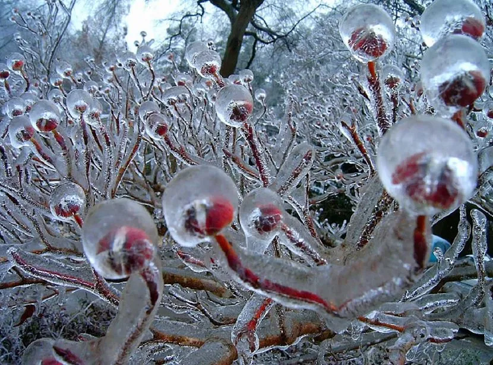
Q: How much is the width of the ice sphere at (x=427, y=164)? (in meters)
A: 0.016 m.
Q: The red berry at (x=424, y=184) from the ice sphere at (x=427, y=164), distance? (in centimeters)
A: 0.3 cm.
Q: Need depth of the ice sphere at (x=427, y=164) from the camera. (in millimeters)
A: 92 mm.
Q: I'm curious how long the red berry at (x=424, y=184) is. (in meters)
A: 0.010 m.
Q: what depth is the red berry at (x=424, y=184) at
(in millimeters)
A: 92 mm.
